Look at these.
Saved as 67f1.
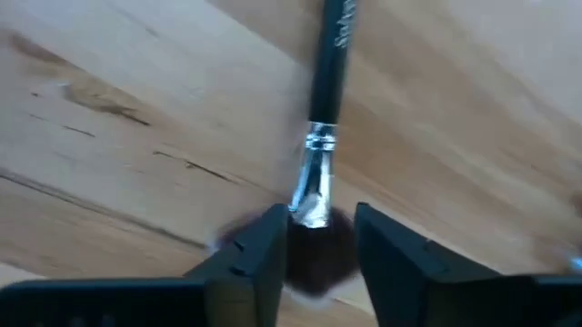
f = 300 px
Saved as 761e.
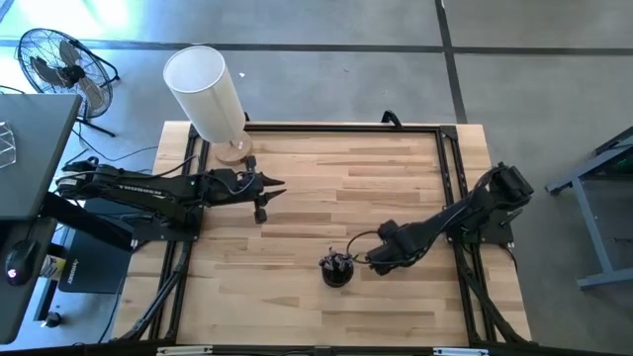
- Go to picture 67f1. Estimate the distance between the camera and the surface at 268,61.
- The surface at 268,61 sits about 4.7 in away.
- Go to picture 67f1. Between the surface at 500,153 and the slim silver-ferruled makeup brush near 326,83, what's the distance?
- Just about 4.0 in.
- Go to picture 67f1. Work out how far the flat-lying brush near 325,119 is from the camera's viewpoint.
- Depth: 4.7 in.
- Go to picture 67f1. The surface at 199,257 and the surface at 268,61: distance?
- roughly 3.7 in
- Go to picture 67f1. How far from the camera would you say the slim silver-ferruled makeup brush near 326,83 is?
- I'd estimate 4.6 in.
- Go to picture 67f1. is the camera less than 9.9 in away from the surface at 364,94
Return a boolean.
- true
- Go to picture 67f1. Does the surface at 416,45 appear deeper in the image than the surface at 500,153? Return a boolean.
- false
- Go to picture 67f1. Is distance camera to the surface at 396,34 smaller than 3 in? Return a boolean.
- false
